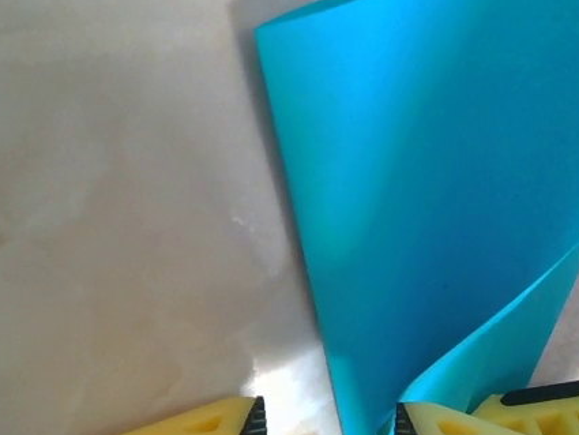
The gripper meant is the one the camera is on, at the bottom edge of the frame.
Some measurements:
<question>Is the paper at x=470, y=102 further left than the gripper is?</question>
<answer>no</answer>
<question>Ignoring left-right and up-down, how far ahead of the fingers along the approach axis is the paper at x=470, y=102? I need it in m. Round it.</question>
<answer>0.03 m</answer>
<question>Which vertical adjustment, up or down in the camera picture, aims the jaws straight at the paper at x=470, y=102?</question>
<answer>up</answer>
